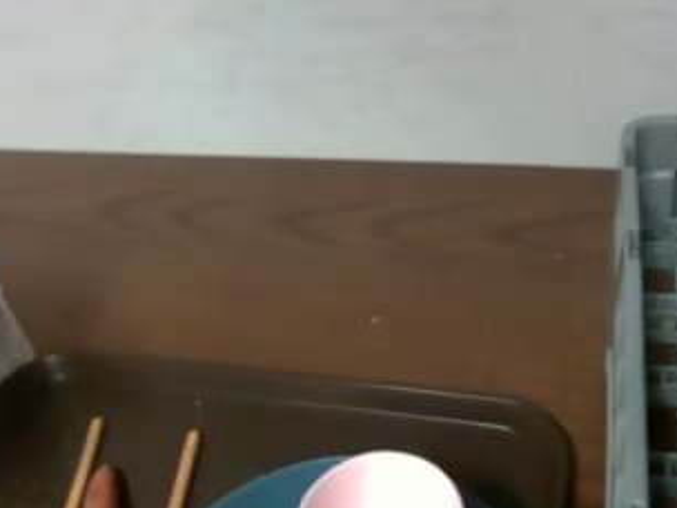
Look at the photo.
1. Tell me the distance between the camera and the surface at 393,18. Round it. Say it as you would aloud.
sixty-two centimetres
2. depth of the surface at 651,370
Round it. Say it as you would aloud.
forty-three centimetres
3. How far is the surface at 653,466 from me, looking through this camera? Round it. Say it as you would aloud.
thirty-eight centimetres
4. which one is more distant the surface at 600,252 or the surface at 395,422
the surface at 600,252
5. If I'm looking through this camera, how far away is the surface at 163,344? Round it. Say it as you would aloud.
fifty-seven centimetres
